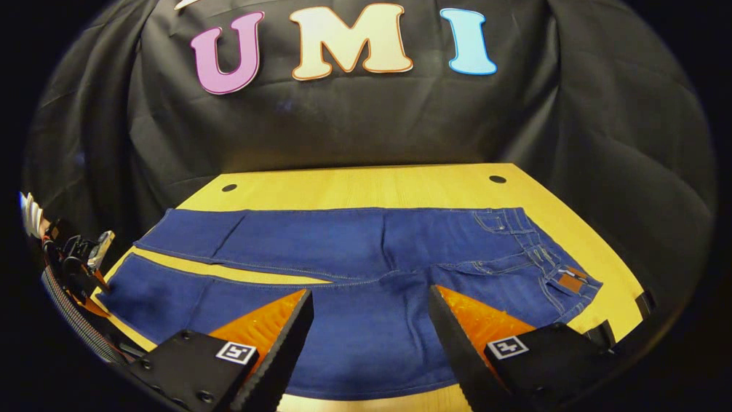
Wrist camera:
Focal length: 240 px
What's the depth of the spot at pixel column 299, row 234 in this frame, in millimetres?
Estimated at 420 millimetres.
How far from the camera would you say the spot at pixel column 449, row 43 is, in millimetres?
The spot at pixel column 449, row 43 sits about 580 millimetres away.
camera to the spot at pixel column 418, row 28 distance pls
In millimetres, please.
The spot at pixel column 418, row 28 sits about 551 millimetres away.
